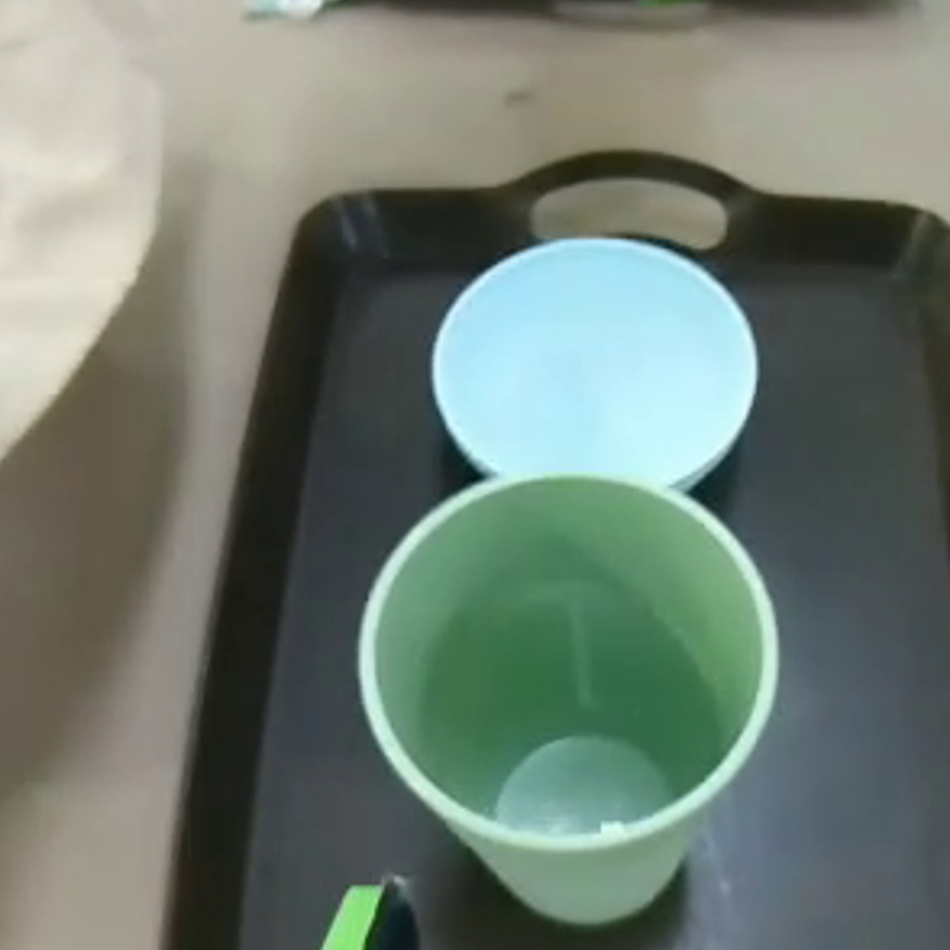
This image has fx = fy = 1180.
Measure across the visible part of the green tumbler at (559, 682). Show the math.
Real span ≈ 8.7 cm
Edges: (445, 826), (699, 508)
Apparent span = √((699 - 445)² + (826 - 508)²) = 407 px
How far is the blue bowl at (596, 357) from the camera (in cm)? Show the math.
Real span ≈ 11.3 cm
Edges: (435, 350), (757, 371)
Apparent span = √((757 - 435)² + (371 - 350)²) = 323 px
Depth = focal length × real span / apparent span = 1180 × 11.3 / 323 = 41.3 cm
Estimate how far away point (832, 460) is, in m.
0.454
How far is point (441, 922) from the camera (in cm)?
36.2
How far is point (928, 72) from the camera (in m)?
0.578
